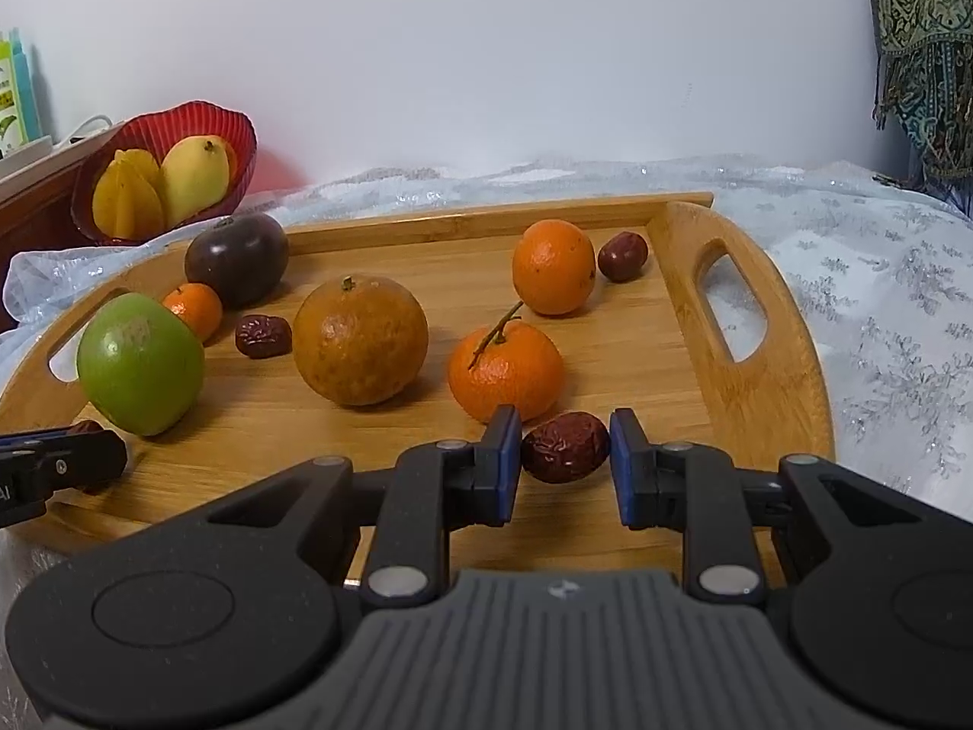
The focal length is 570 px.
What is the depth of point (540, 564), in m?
0.144
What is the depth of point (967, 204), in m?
0.492
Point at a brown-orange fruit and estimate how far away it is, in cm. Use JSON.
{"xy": [358, 329], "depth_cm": 19.0}
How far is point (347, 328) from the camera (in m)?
0.190
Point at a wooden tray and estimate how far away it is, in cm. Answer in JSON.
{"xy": [647, 347], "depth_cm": 23.4}
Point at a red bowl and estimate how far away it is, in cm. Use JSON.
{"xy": [159, 130], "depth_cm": 53.0}
